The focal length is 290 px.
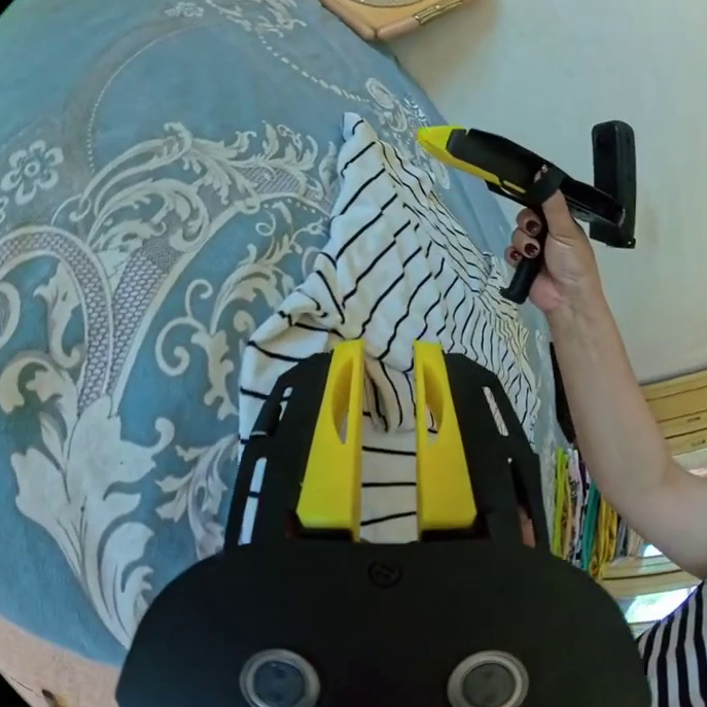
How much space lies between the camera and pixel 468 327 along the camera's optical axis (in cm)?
32.9

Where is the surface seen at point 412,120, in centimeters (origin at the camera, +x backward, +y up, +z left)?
(-41.7, 42.7, -9.6)

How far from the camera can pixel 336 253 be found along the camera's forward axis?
0.190m

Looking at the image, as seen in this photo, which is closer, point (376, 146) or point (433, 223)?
point (376, 146)

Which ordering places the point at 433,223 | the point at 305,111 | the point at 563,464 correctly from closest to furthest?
the point at 305,111 → the point at 433,223 → the point at 563,464

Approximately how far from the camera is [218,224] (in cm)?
14.4

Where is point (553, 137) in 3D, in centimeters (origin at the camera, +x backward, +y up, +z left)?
(-51.1, 58.4, -51.4)

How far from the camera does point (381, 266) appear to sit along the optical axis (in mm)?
218

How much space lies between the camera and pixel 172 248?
0.123 m

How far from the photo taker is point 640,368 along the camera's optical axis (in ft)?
3.582

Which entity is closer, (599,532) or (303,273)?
(303,273)

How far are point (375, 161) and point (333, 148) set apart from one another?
43 mm

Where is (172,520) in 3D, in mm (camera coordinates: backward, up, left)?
(-96, -69, 78)

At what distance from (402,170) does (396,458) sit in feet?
1.106

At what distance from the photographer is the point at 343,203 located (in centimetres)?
21.4

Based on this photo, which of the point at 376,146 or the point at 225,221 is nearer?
the point at 225,221

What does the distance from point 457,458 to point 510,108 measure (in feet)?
2.824

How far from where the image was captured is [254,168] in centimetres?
17.0

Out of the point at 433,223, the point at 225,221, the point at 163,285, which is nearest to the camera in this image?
the point at 163,285

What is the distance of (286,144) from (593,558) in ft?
3.377

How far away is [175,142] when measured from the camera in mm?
129

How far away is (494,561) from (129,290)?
0.526ft

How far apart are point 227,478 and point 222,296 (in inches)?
3.43
